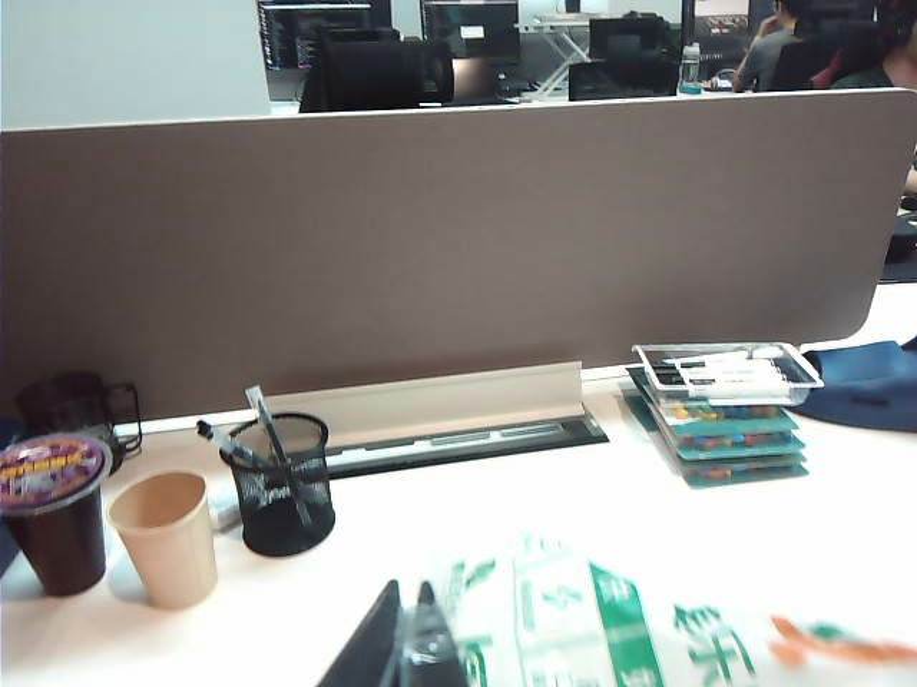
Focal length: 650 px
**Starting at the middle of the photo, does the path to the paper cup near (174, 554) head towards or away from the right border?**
Away from.

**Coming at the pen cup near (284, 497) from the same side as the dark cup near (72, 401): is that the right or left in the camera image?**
Left.

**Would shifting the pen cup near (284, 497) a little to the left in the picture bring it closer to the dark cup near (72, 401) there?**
Yes.

